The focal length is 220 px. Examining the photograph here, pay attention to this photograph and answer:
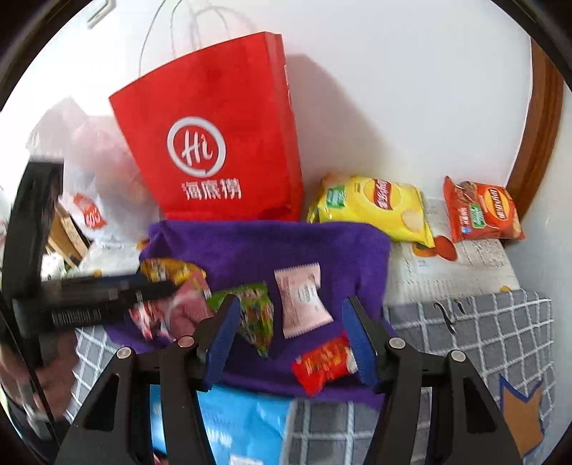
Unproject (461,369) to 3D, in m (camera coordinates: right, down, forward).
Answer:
(0.062, 0.046, 0.052)

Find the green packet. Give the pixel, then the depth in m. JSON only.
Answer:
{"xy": [255, 314], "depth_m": 0.198}

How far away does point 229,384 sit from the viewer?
0.159 m

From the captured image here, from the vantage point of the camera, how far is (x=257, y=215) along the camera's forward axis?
0.299m

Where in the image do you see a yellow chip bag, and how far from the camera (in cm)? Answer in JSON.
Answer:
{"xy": [375, 207], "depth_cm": 29.6}

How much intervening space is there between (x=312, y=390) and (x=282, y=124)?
0.254 metres

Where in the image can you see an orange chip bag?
(482, 212)

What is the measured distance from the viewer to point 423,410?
0.141m

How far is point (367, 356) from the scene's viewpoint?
7.5 cm

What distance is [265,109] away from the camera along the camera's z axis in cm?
18.8

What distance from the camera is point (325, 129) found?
30.4 cm

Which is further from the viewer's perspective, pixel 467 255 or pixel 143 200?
pixel 143 200

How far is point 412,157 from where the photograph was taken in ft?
1.024

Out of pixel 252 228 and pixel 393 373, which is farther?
pixel 252 228

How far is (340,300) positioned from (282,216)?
0.134m

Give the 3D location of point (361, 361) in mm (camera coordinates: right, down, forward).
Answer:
(30, 50, 80)

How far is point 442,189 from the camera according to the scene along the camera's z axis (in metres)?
0.341

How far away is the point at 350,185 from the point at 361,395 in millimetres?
278

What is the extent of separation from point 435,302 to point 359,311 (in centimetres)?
19.0

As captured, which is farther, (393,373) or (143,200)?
(143,200)
